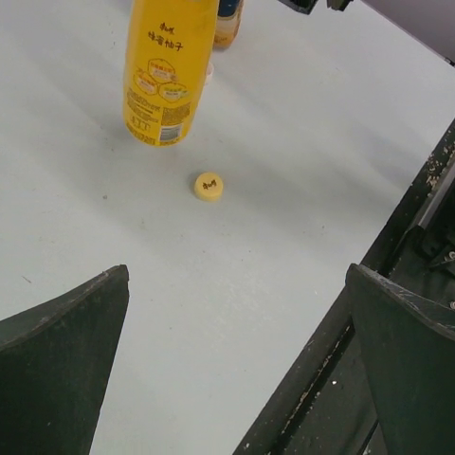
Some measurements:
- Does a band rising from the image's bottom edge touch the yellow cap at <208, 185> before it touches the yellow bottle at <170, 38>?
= yes
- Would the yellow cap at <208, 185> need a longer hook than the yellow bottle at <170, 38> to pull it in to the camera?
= yes
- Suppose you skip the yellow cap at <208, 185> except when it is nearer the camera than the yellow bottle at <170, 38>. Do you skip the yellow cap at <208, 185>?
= yes
